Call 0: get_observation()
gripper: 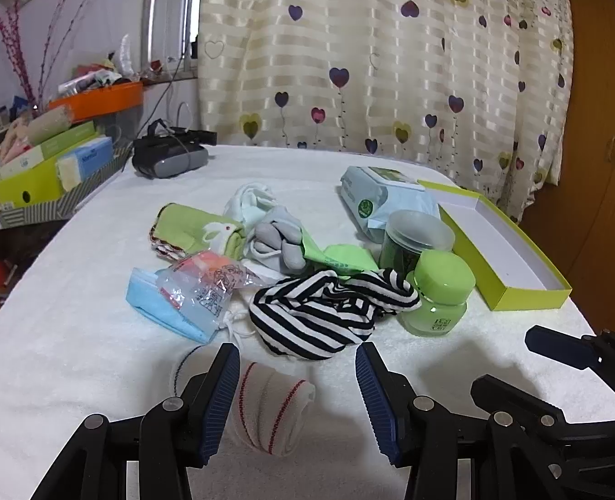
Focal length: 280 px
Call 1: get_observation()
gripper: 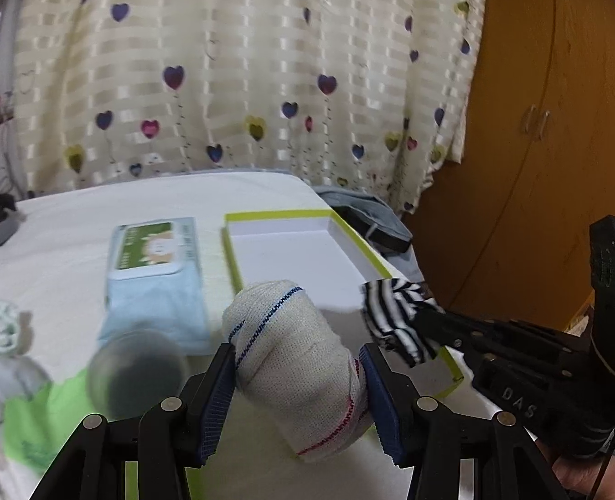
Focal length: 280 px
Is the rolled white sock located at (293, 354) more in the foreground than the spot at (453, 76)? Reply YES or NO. YES
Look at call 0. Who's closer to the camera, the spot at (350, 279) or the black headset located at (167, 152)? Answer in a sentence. The spot at (350, 279) is closest.
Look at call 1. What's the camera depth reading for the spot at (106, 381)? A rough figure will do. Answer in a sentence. The depth is 12 centimeters.
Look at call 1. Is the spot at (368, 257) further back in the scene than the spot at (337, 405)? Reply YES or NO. YES
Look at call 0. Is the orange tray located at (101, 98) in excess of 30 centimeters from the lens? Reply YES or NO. YES
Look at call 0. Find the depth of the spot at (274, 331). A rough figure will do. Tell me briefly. Estimated at 18 centimeters.
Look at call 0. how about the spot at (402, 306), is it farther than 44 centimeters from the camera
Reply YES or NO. NO
